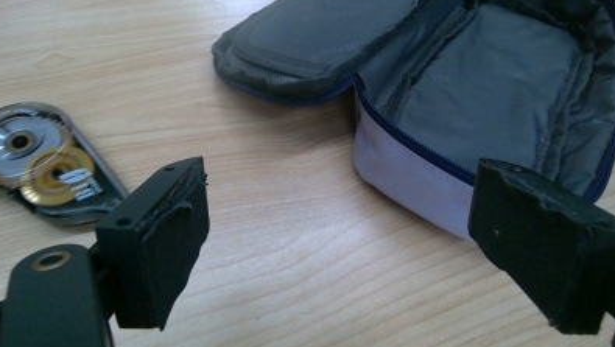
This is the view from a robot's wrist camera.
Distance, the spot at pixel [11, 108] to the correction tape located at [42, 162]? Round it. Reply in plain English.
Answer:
The segment joining the spot at pixel [11, 108] and the correction tape located at [42, 162] has a length of 4 cm.
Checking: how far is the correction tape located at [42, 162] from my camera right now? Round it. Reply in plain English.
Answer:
From the lens, the correction tape located at [42, 162] is about 16 cm away.
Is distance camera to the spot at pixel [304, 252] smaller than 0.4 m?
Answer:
Yes.
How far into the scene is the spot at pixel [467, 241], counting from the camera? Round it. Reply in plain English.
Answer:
From where the picture was taken, the spot at pixel [467, 241] is about 18 cm away.
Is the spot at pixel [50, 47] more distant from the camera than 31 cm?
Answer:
No.
